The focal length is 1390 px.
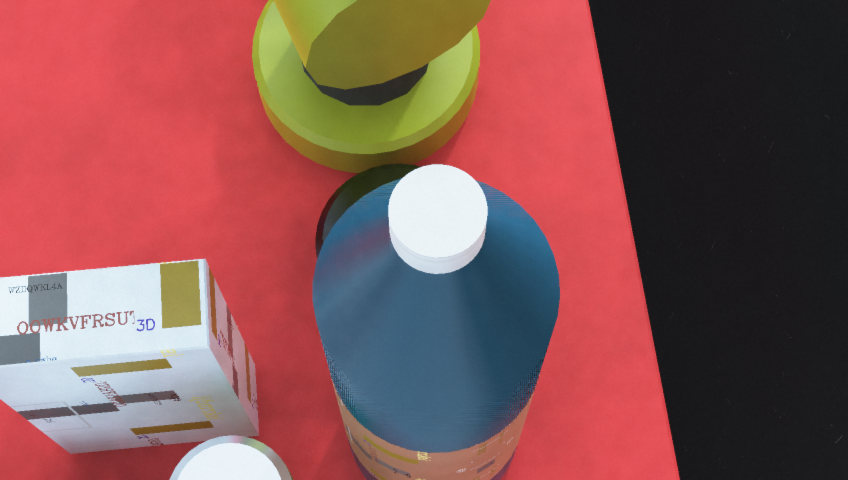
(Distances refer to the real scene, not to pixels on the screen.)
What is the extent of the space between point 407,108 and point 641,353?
6.99 inches

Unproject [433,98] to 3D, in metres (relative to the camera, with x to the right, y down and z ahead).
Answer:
(0.005, -0.075, 0.736)

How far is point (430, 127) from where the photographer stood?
2.402 ft

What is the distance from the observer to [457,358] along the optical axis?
0.463 metres

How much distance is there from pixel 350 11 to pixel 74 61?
0.248 metres

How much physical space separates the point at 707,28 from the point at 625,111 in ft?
1.112

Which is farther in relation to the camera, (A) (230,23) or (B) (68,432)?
(A) (230,23)

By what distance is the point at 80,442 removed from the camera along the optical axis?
2.248 ft

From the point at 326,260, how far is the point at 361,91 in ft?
0.805

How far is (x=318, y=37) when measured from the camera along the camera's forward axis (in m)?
0.606

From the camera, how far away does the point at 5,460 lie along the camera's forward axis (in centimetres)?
70.8

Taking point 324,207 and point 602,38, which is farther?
point 602,38

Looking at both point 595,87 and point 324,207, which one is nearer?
point 324,207

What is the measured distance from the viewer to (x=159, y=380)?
0.588 metres

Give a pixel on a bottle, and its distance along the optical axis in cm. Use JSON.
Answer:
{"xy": [435, 324], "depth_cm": 45.1}

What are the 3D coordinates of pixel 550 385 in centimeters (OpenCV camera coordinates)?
(6.5, 7.5, 72.0)

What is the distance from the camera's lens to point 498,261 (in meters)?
0.451

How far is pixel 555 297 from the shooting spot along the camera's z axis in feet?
1.606
